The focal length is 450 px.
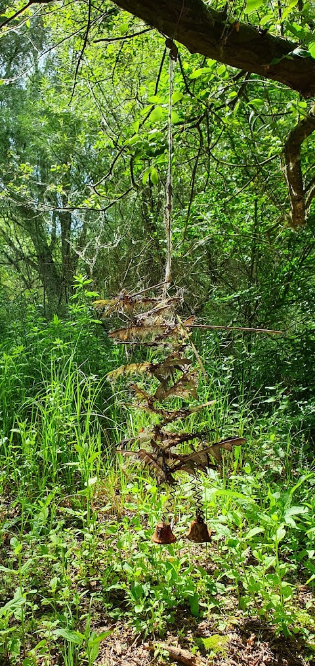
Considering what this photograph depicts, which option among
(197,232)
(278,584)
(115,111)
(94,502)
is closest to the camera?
(278,584)

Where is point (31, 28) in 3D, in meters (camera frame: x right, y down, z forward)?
(-1.75, -4.23, 6.22)

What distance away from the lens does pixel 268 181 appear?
11.7ft

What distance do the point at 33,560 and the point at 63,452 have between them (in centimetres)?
75

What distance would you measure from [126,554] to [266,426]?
131 centimetres

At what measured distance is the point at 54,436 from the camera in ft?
8.05

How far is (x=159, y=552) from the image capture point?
184 centimetres

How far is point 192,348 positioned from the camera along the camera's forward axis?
0.92m

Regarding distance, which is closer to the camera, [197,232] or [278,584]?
[278,584]

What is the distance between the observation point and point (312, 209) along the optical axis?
3590 mm

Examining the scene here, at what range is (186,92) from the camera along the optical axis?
2.63m

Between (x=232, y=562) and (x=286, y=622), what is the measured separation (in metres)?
0.33

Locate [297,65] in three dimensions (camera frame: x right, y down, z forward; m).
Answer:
(0.47, -0.89, 1.49)

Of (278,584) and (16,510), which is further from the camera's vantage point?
(16,510)

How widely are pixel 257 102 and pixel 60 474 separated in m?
2.15

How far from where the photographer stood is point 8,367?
10.3ft

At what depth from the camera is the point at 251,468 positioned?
2521 millimetres

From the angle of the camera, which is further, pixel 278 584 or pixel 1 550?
pixel 1 550

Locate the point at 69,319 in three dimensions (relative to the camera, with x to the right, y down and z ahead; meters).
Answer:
(-0.89, -0.13, 4.51)

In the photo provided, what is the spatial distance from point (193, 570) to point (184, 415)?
1.13 metres

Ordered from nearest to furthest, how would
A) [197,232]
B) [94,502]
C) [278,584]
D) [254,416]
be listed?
[278,584], [94,502], [254,416], [197,232]

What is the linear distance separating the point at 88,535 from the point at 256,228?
115 inches

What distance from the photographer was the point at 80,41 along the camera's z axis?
3342mm
